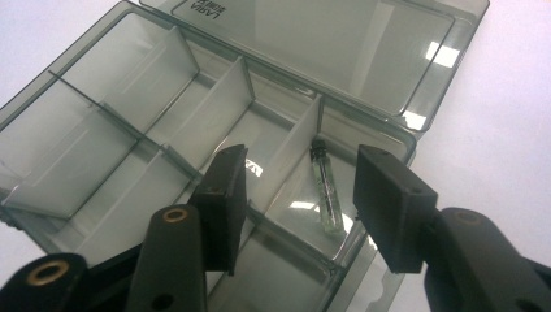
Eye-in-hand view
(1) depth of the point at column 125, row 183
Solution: Looks like 6.8 inches.
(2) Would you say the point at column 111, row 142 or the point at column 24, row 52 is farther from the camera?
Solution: The point at column 24, row 52, by depth.
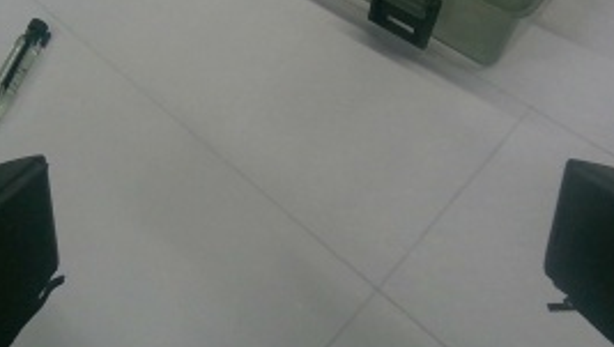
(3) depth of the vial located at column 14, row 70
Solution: Looks like 7.9 inches.
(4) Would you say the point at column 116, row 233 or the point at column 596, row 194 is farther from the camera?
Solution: The point at column 116, row 233, by depth.
